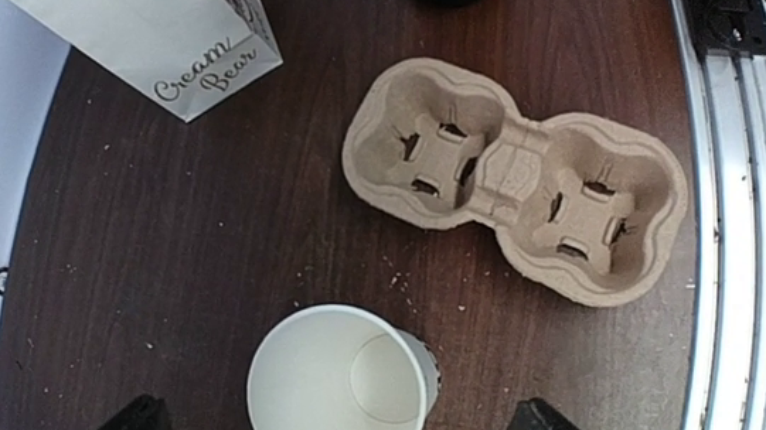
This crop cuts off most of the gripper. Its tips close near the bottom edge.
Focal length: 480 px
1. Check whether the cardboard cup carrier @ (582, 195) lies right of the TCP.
yep
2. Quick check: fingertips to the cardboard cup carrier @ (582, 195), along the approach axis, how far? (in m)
0.191
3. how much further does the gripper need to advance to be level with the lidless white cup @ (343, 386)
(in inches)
5.8
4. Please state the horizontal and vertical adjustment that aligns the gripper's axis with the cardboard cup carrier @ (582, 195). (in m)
0.157 to the right; 0.037 down
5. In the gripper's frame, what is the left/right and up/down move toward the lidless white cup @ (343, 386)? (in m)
0.002 to the right; 0.155 down
